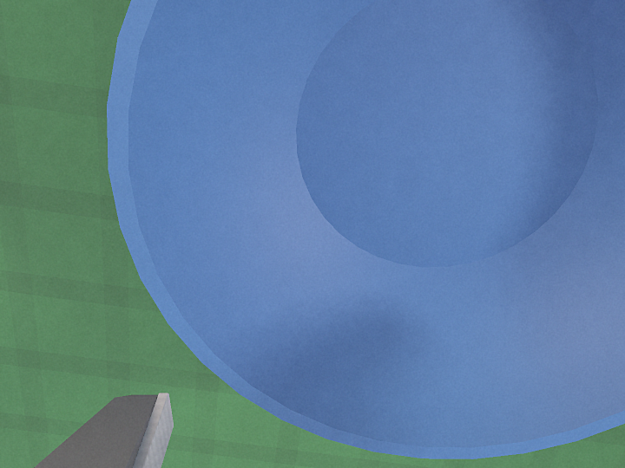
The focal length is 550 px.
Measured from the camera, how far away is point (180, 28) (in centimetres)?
7.7

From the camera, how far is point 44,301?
5.09 inches

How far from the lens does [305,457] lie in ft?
0.488

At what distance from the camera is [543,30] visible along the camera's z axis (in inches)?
3.74

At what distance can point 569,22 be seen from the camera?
0.094m

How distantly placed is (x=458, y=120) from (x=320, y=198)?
0.030m

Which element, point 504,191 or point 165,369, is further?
point 165,369

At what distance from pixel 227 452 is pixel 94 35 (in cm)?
10.9

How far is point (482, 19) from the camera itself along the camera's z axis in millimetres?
95

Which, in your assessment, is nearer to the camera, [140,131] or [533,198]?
[140,131]

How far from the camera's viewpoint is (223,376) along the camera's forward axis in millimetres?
96

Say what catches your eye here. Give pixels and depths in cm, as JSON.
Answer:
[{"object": "bowl", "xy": [384, 211], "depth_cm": 11.1}]

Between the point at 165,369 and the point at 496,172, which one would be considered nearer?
the point at 496,172

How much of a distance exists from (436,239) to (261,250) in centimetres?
3.6

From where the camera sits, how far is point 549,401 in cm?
10.3

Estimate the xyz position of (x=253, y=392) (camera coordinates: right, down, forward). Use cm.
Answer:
(-1.1, 2.8, 9.7)

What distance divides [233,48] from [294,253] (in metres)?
0.041

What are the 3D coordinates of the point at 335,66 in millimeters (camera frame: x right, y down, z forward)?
(4, -30, 99)
